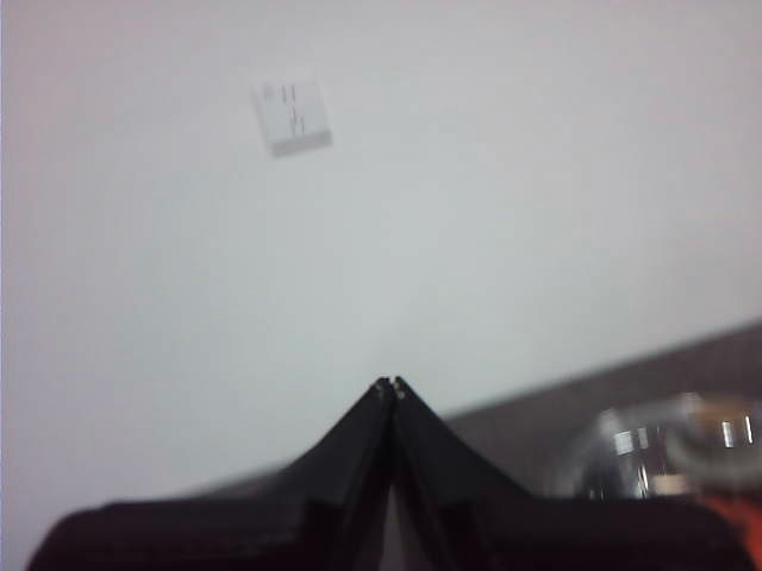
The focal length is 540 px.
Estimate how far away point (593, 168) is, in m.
0.827
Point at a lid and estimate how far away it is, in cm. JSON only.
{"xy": [667, 457], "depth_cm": 37.3}
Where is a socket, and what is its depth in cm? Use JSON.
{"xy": [292, 117], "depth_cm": 73.0}
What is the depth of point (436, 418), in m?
0.107
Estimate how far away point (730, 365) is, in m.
0.799
